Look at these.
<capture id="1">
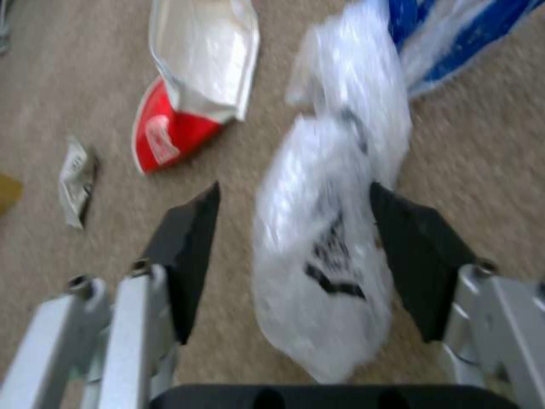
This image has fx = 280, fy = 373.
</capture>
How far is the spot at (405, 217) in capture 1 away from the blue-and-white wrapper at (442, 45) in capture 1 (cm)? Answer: 10.6 cm
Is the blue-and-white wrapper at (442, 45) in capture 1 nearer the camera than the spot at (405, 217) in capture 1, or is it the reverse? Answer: the spot at (405, 217) in capture 1
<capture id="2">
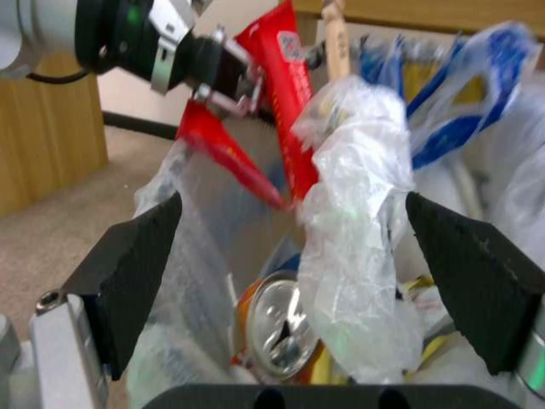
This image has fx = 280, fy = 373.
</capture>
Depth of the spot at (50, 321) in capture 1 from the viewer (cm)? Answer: 6.5 cm
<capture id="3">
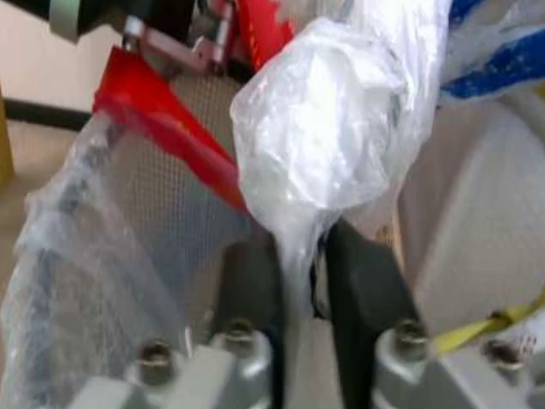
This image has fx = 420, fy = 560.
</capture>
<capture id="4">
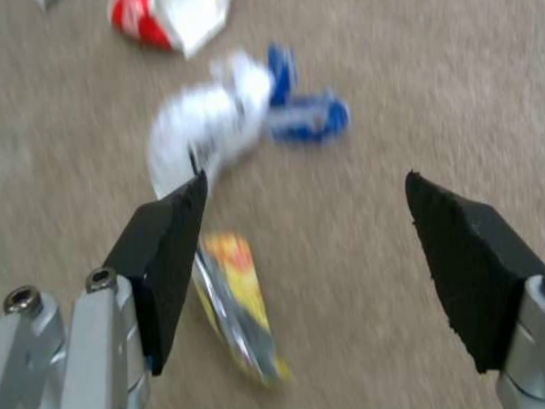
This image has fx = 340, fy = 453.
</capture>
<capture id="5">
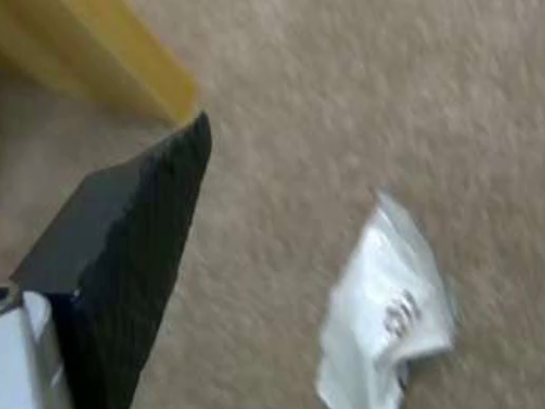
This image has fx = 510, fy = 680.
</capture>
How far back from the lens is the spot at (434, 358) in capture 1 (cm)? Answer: 12.2 cm
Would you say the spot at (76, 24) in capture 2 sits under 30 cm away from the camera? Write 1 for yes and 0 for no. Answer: 1
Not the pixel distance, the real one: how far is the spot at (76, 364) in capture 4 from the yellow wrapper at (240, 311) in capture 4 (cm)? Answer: 18.2 cm
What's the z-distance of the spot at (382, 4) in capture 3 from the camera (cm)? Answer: 12.8 cm
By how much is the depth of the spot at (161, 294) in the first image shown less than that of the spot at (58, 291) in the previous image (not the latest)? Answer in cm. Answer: 20.0 cm
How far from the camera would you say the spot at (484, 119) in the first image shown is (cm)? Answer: 14.1 cm
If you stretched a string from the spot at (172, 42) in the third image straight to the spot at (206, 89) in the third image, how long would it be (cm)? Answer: 2.5 cm
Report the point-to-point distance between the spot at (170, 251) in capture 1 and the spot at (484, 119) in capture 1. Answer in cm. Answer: 15.8 cm
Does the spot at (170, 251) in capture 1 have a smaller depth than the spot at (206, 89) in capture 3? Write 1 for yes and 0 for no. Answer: 1
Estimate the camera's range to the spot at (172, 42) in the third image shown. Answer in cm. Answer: 21.3 cm
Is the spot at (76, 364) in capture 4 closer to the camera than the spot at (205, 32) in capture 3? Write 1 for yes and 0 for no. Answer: 1
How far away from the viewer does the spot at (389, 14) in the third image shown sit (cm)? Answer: 12.8 cm
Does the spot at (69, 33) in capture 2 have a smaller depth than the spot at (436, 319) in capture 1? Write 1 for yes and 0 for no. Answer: 0
